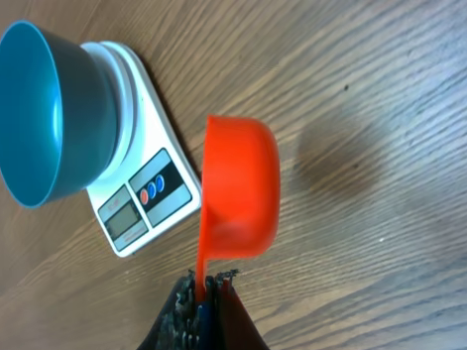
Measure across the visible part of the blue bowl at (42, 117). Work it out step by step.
Physical size: about 13.4 cm
Opposite edges: (48, 33), (58, 197)
Size in the image = sqrt((58 - 48)^2 + (197 - 33)^2) = 164 px
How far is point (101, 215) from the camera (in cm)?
36.9
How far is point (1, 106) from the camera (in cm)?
34.3
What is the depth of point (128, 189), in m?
0.333
